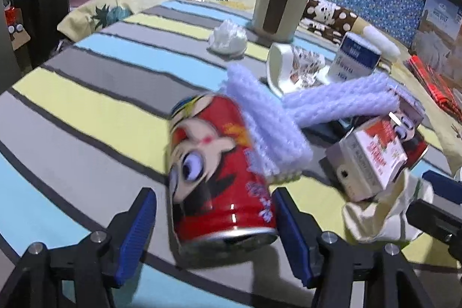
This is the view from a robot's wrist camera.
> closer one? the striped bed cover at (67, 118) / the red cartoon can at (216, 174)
The red cartoon can.
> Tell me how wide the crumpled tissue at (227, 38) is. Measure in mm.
46 mm.
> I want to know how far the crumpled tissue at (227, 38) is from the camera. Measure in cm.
25.2 cm.
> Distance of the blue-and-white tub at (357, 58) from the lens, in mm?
191 mm.
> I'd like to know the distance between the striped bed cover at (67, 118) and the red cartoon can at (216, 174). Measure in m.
0.143 m.
